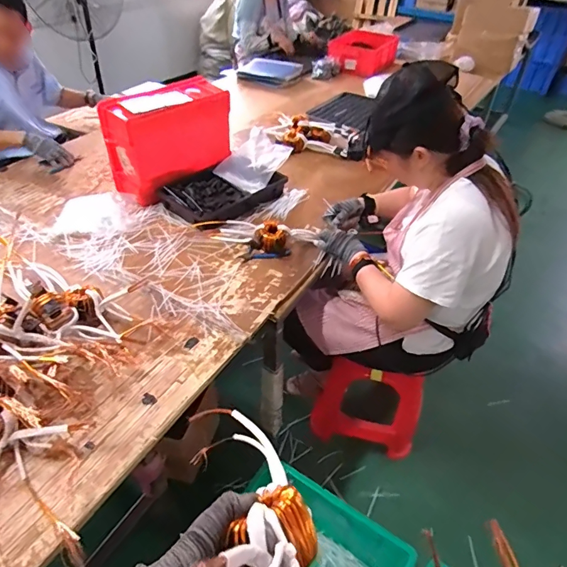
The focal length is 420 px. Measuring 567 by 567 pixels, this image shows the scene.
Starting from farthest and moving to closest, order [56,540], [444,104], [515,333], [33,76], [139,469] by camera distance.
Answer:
1. [515,333]
2. [33,76]
3. [139,469]
4. [444,104]
5. [56,540]

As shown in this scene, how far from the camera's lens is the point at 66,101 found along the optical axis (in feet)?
6.15

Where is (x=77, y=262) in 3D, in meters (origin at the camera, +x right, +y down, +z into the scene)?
(-0.554, -0.057, 1.142)

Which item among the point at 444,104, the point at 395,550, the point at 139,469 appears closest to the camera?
the point at 444,104

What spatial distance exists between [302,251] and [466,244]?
454mm

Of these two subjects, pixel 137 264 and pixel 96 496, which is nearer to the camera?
pixel 96 496

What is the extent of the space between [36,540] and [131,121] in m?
1.01

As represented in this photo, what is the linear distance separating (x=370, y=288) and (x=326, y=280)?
0.26 m

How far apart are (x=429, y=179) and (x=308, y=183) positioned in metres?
0.59

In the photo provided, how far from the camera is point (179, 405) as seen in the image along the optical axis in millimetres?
838

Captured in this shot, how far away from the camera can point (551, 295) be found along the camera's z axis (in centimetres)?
221.1

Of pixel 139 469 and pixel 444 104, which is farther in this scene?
pixel 139 469

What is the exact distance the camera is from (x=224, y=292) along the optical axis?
3.558ft

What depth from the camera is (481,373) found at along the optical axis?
1.75 meters

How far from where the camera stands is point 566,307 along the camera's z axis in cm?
216.9

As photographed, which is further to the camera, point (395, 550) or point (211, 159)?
point (211, 159)

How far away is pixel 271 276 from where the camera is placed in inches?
44.71

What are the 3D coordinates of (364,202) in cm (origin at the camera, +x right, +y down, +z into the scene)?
(24.1, -24.3, 126.7)

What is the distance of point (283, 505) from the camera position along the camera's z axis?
0.39 metres

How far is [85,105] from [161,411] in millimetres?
1672

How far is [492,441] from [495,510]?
0.26 metres

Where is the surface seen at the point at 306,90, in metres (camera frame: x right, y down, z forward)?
(0.121, -1.023, 2.249)

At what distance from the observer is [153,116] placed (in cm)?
123.8
